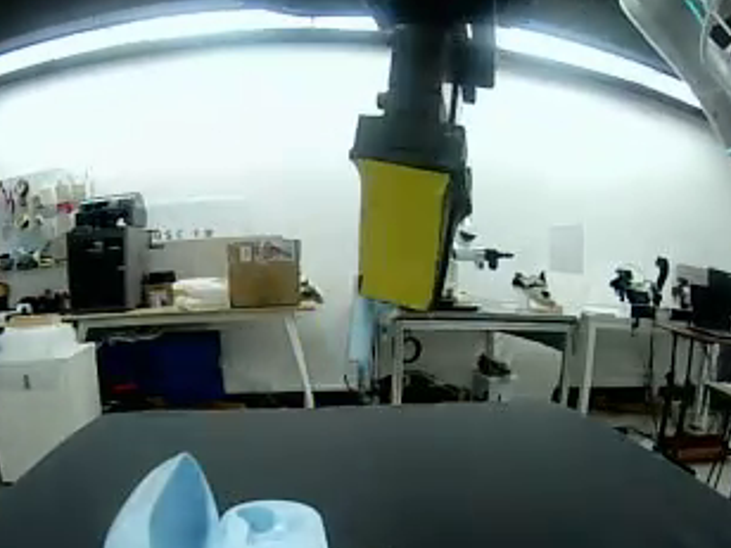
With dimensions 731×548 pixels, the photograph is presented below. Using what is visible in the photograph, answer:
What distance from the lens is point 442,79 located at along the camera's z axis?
0.125 meters

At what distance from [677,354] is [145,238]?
12.137ft

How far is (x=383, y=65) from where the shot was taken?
319.2cm

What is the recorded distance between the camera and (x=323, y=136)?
10.195 feet

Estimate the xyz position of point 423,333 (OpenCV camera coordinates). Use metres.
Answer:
(0.366, 0.362, 3.129)

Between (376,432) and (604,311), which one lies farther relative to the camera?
(604,311)

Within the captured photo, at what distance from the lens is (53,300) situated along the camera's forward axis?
105.02 inches

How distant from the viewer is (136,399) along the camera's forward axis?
249.7 centimetres

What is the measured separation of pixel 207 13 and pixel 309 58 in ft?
2.666

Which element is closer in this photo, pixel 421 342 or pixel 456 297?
pixel 456 297

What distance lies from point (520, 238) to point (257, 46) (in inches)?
83.60

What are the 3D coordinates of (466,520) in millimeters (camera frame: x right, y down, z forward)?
(84, 185, 350)

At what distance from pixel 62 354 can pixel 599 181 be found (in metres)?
3.502

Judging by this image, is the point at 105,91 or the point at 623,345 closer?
the point at 105,91

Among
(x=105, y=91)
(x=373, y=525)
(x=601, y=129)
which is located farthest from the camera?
(x=601, y=129)

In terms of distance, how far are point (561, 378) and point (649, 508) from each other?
2.336 metres

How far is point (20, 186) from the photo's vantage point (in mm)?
2799

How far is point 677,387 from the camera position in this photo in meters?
2.834

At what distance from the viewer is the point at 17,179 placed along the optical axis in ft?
9.180

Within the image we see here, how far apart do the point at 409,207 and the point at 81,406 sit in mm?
2262

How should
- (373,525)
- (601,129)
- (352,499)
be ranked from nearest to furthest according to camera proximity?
(373,525)
(352,499)
(601,129)

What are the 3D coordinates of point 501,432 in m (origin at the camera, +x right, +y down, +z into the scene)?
(0.168, 0.181, 0.564)

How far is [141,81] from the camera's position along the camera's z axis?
298.3cm
